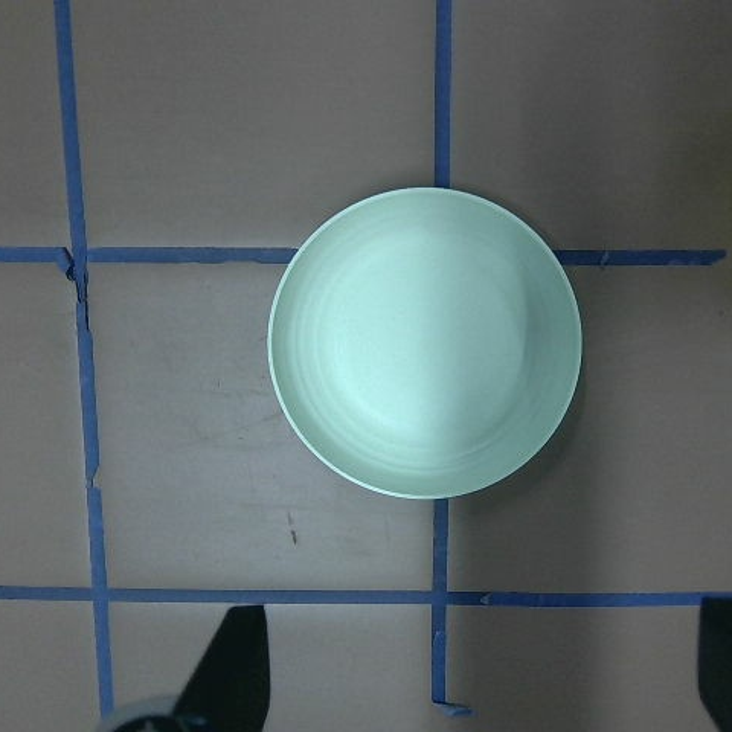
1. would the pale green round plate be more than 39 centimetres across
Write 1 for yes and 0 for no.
0
